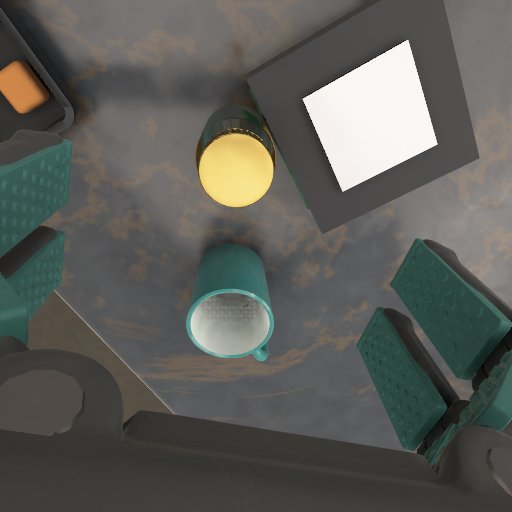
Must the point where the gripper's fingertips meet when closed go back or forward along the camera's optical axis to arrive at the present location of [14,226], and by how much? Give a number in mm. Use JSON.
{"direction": "back", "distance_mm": 43}

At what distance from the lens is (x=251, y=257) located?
389 mm

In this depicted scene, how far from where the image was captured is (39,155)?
91 mm

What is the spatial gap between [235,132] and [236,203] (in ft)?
0.154

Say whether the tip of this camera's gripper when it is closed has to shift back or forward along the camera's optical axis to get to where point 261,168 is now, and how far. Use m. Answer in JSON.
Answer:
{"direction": "forward", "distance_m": 0.119}

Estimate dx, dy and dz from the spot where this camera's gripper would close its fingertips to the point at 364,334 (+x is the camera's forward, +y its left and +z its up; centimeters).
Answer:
(1.6, -4.8, -2.9)

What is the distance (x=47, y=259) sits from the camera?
0.367 feet

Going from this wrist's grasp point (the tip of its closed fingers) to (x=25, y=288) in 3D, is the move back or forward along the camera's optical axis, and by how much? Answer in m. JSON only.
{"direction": "back", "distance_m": 0.028}

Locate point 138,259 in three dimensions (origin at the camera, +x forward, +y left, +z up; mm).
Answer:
(410, 129, -4)

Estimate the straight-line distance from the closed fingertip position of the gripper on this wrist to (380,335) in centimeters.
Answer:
5.9

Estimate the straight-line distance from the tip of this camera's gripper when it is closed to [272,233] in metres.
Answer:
0.277

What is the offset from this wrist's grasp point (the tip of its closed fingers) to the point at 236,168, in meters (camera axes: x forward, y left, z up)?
(0.118, 0.007, 0.059)

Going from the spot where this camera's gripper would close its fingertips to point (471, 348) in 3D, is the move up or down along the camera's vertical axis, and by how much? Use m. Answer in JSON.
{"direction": "down", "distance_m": 0.022}

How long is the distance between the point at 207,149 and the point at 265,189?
1.84 inches

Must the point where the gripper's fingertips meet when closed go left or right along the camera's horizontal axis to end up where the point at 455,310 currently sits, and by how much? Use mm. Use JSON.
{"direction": "right", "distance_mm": 62}

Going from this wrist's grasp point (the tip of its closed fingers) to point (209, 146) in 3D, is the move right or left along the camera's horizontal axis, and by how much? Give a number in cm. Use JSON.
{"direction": "left", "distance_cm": 2.4}

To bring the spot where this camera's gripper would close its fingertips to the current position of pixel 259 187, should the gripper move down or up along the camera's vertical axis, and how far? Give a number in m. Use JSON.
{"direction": "up", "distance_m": 0.048}

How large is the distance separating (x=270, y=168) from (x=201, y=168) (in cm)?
4.6

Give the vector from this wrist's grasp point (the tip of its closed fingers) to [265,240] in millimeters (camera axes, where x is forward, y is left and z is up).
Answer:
(278, -17, 18)

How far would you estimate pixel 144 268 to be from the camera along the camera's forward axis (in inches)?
16.38
